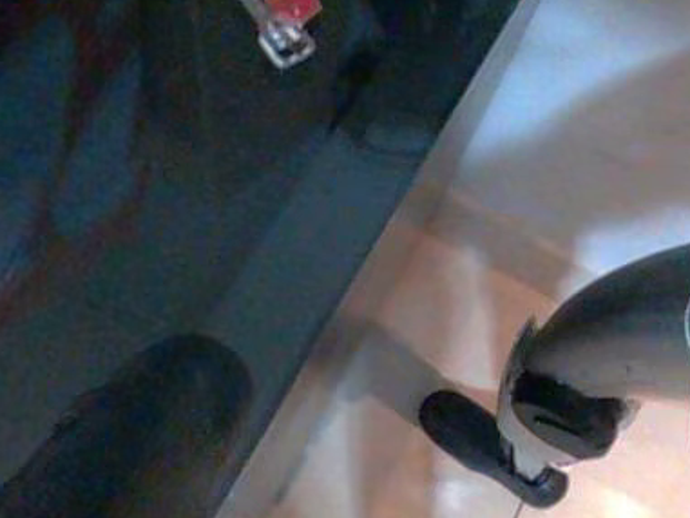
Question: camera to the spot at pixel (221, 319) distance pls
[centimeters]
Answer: Somewhere near 25.2 cm.

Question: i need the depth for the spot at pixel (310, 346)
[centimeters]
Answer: Approximately 25.2 cm.

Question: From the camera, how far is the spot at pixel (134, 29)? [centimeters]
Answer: I'd estimate 29.2 cm.

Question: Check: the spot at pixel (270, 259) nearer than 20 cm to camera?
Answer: nope

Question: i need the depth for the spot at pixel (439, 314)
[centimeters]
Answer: Around 81.1 cm.

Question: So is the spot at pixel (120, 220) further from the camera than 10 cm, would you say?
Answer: yep

